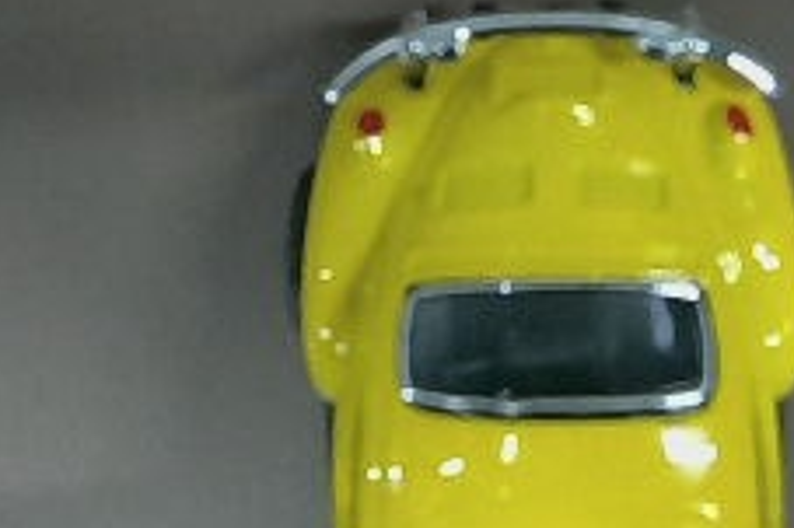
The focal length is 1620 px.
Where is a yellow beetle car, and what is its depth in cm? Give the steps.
Position in the image: (547, 232)
Edge pixels: (335, 459), (779, 455)
Size in the image = √((779 − 335)² + (459 − 455)²) = 444 px
Real size ≈ 3.9 cm
Depth = focal length × real size / size in the image = 1620 × 3.9 / 444 = 14.2 cm
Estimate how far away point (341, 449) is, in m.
0.145
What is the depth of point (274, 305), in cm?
17.3
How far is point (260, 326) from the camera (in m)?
0.174
